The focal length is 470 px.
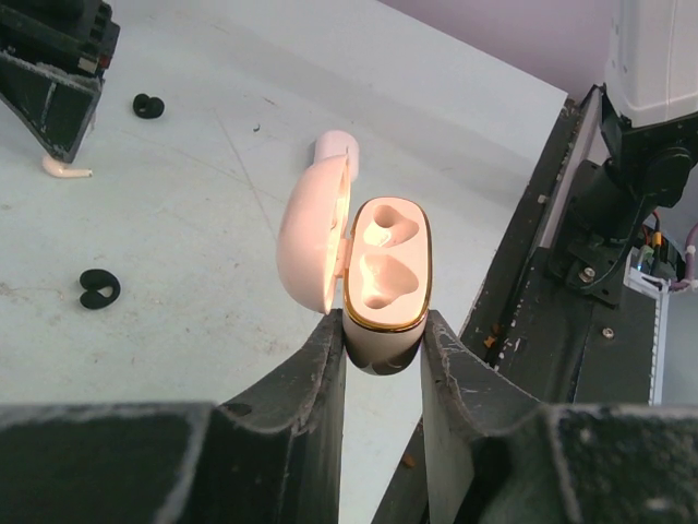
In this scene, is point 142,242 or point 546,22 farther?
point 546,22

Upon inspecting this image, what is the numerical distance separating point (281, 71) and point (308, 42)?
8.0 centimetres

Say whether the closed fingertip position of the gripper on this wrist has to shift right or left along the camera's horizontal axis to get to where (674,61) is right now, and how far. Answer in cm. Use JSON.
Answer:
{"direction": "right", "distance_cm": 20.2}

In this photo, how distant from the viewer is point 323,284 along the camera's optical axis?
0.364ft

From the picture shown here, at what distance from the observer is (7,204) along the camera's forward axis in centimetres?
35.2

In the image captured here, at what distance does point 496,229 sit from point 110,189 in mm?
325

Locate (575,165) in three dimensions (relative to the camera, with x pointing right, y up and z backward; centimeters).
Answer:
(26.1, 11.1, -51.5)

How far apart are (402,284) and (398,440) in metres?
0.203

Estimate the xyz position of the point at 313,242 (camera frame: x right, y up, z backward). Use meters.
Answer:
(-0.008, 0.004, -0.111)

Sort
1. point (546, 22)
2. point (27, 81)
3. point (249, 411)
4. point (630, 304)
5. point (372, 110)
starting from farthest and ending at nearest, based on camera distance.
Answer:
point (546, 22)
point (372, 110)
point (630, 304)
point (27, 81)
point (249, 411)

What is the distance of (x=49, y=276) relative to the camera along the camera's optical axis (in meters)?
0.322

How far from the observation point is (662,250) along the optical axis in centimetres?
44.4

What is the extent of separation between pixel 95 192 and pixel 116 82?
0.144 metres

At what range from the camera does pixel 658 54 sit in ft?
0.942

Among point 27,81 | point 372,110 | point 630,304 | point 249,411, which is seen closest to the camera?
point 249,411

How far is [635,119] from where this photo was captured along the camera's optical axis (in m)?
0.319

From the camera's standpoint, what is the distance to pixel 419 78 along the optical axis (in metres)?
0.571

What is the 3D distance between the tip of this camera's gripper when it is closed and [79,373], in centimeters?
22.3

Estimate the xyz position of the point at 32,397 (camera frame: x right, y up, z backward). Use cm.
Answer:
(-17.3, -7.5, -27.5)

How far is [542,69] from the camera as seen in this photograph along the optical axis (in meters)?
0.675

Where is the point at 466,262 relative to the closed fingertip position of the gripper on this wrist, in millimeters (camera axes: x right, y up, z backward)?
(89, 18, -248)

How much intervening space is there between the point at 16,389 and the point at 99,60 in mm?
202

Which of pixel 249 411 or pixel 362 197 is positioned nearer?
pixel 249 411

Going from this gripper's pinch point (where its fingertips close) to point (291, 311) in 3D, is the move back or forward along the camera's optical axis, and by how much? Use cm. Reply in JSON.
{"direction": "forward", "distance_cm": 18.8}

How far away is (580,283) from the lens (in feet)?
1.265

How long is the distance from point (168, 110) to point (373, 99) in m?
0.211
